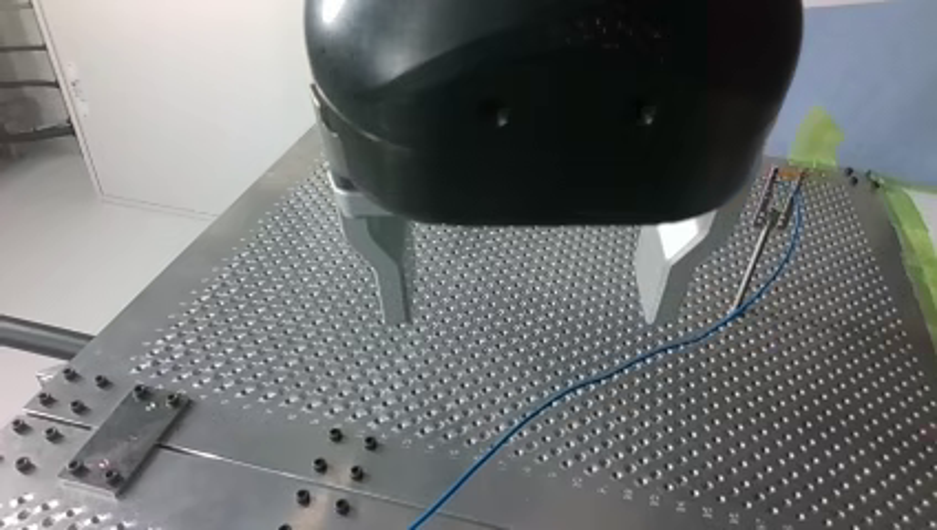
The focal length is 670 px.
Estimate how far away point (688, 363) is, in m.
0.64
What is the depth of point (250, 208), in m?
0.81
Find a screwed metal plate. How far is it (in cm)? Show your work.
Pixel: (118, 442)
Edge pixels: (88, 485), (167, 392)
Apparent span = √((167 - 88)² + (485 - 392)²) = 122 px
Physical span ≈ 9.2 cm
Distance from the camera = focal length × physical span / apparent span = 670 × 9.2 / 122 = 50.5 cm
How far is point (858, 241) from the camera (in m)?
0.83
